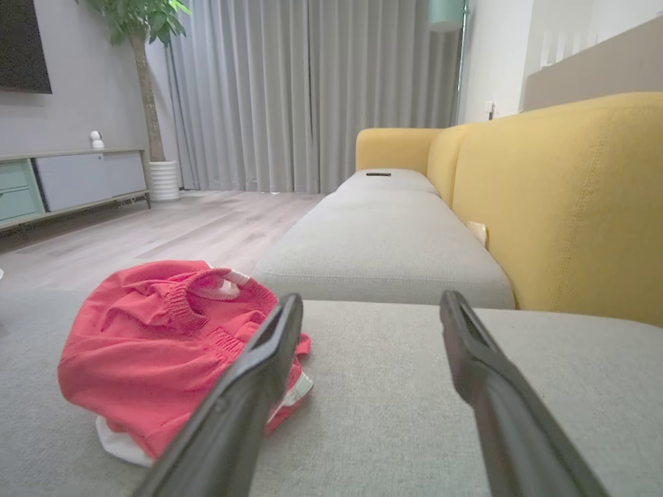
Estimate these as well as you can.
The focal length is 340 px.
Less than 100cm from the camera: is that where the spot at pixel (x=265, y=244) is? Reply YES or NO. NO
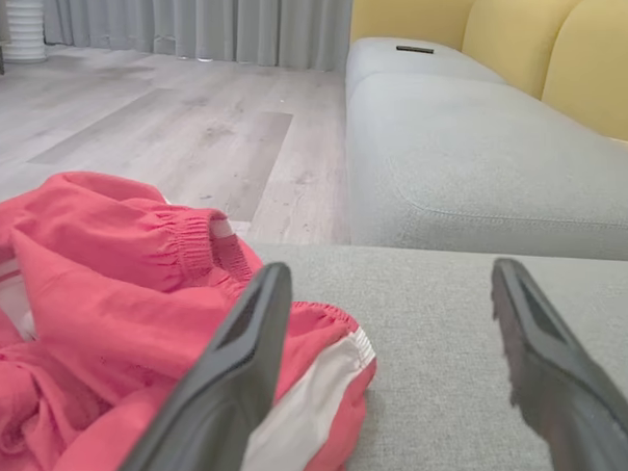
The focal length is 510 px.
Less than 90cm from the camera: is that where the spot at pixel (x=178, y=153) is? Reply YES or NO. NO
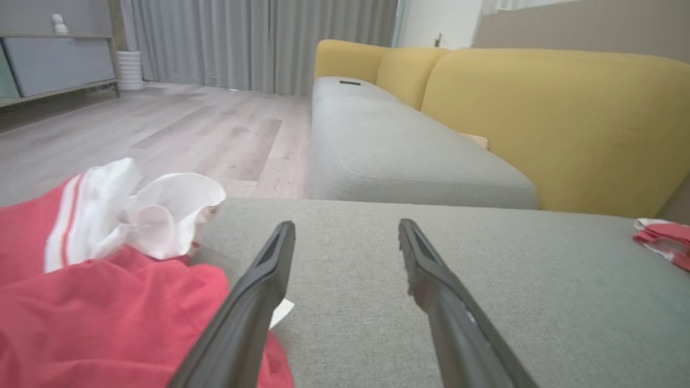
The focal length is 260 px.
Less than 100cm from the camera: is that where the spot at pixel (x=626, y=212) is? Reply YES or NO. YES
